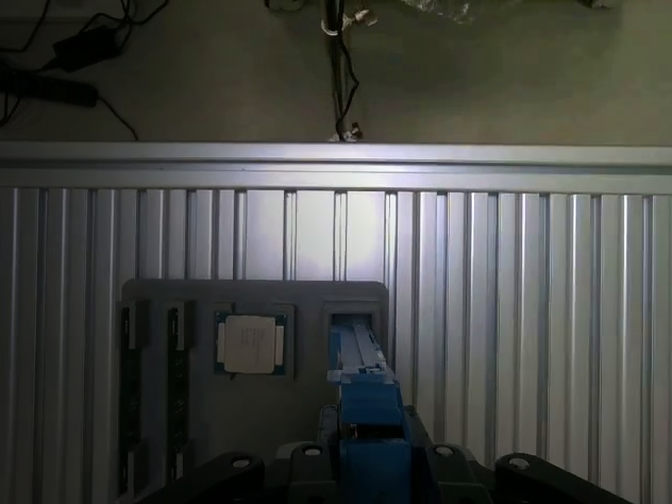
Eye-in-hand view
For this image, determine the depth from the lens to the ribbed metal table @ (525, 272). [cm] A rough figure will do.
32 cm
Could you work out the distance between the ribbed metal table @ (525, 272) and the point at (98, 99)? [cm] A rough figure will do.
127 cm
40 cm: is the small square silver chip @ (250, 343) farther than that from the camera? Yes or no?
no
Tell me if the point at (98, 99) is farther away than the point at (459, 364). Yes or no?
yes
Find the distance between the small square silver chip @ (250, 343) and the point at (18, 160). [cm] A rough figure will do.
24 cm
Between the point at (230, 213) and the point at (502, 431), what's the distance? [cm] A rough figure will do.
27 cm
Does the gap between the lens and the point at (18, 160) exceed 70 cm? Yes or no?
no
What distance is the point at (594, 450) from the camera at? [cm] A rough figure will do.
32 cm
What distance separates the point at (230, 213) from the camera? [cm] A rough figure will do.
33 cm
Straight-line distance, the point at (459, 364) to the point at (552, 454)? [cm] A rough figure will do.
10 cm
